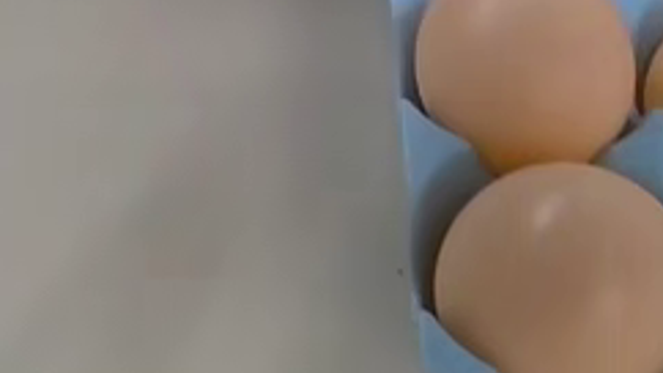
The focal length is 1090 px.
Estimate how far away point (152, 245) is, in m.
0.22
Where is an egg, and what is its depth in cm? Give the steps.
Location: (568, 286)
Endpoints: (496, 368), (652, 199)
Size in pixels = √((652 - 496)² + (368 - 199)²) = 230 px
True size ≈ 3.9 cm
Depth = focal length · true size / size in pixels = 1090 · 3.9 / 230 = 18.5 cm
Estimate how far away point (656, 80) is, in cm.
22.5
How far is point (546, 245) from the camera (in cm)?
18.0
